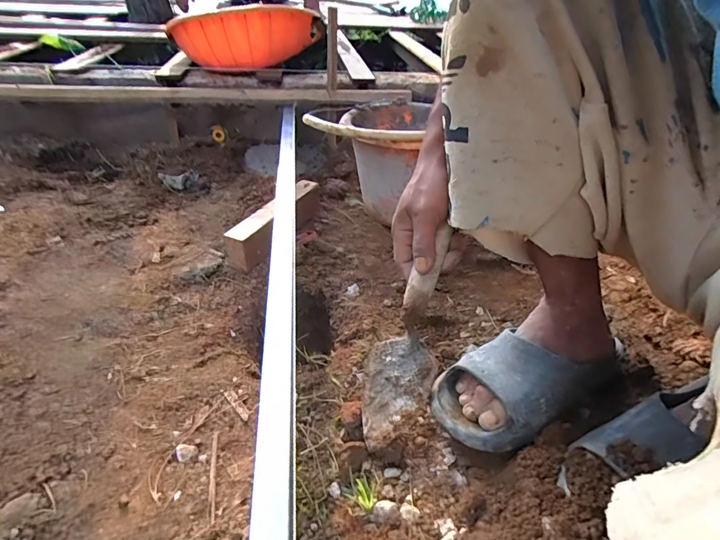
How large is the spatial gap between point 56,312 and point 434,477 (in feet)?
1.819

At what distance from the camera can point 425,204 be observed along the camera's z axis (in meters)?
0.427

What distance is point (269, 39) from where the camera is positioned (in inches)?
39.36

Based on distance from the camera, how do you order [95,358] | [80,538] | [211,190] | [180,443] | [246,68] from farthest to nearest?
1. [246,68]
2. [211,190]
3. [95,358]
4. [180,443]
5. [80,538]

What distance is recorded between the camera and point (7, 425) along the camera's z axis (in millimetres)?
461

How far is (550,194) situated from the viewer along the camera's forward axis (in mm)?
389

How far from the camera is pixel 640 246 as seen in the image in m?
0.391

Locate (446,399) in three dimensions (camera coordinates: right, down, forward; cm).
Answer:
(9.6, 14.4, 46.1)

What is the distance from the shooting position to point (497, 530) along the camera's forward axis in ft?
1.200

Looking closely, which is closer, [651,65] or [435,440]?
[651,65]

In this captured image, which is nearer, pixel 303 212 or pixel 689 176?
pixel 689 176

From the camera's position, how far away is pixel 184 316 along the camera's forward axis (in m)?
0.626

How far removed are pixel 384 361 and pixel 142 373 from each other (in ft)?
1.043

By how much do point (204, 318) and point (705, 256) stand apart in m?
0.594

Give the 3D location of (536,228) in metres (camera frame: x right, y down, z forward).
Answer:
(0.177, -0.042, 0.417)

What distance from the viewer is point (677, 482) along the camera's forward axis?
236 mm

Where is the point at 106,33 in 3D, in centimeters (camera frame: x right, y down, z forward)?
(-72.7, -67.7, 119.2)

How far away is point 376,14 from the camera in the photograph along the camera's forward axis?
2.108 meters

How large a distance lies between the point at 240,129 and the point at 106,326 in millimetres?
666

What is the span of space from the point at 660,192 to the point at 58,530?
24.28 inches

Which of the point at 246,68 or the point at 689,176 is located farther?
the point at 246,68

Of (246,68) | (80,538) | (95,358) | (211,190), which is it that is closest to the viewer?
(80,538)

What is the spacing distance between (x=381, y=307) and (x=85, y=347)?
411mm
